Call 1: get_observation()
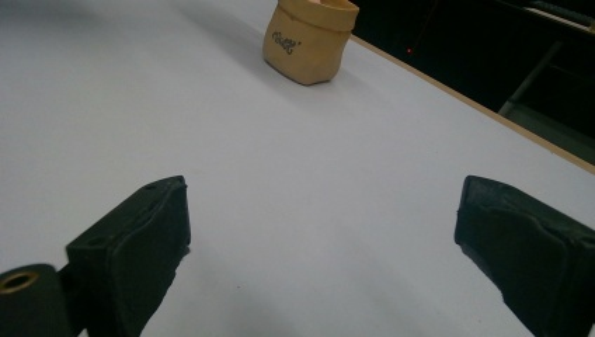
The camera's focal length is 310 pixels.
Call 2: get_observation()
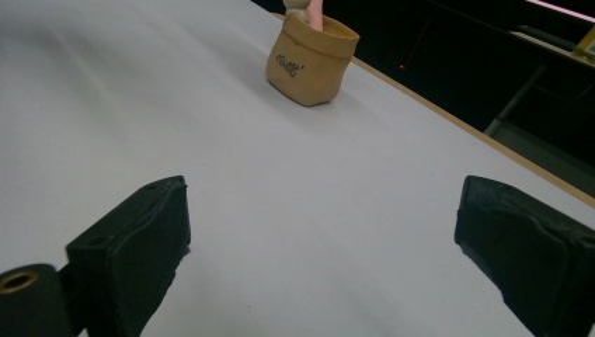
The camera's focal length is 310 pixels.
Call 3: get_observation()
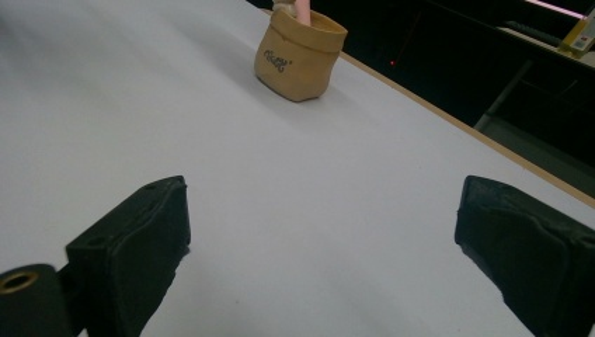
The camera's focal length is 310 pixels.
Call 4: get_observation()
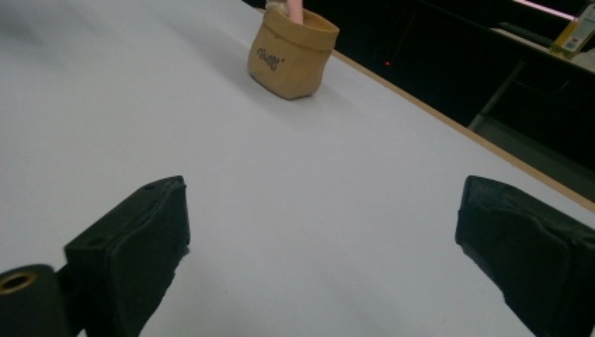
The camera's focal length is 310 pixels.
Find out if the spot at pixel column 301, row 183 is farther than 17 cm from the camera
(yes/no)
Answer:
yes
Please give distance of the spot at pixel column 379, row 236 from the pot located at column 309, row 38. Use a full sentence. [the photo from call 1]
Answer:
A string stretched from the spot at pixel column 379, row 236 to the pot located at column 309, row 38 would measure 19.5 cm.
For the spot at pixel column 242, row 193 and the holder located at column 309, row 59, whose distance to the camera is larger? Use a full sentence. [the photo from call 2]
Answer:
Comparing the holder located at column 309, row 59 and the spot at pixel column 242, row 193, the more distant object is the holder located at column 309, row 59.
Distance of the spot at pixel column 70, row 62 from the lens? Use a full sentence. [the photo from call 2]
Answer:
By my estimate, the spot at pixel column 70, row 62 is 26.2 cm from the camera.
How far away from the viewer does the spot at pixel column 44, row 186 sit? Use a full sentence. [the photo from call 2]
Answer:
The photo places the spot at pixel column 44, row 186 at a depth of 16.3 cm.
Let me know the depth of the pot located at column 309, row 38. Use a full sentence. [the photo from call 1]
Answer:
From where the picture was taken, the pot located at column 309, row 38 is about 28.3 cm away.
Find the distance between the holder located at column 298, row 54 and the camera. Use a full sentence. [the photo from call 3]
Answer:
The distance from the camera to the holder located at column 298, row 54 comes out to 29.4 cm.
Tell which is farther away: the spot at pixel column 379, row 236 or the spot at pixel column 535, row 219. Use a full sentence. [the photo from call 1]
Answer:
Of the pair the spot at pixel column 379, row 236 and the spot at pixel column 535, row 219, the one farther out is the spot at pixel column 379, row 236.
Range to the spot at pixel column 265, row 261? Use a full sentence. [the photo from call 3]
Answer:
The z-distance from the camera to the spot at pixel column 265, row 261 is 16.5 cm.
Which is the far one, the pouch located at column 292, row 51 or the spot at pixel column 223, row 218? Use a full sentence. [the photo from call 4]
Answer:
Measured from the camera, the farther of the pouch located at column 292, row 51 and the spot at pixel column 223, row 218 is the pouch located at column 292, row 51.
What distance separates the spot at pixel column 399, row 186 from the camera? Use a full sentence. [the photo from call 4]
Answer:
The spot at pixel column 399, row 186 has a depth from the camera of 26.3 cm.
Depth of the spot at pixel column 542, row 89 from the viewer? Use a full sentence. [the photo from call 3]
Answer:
The distance from the camera to the spot at pixel column 542, row 89 is 133.8 cm.
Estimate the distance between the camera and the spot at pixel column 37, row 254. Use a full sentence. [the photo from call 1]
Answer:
Relative to the camera, the spot at pixel column 37, row 254 sits at a depth of 12.5 cm.
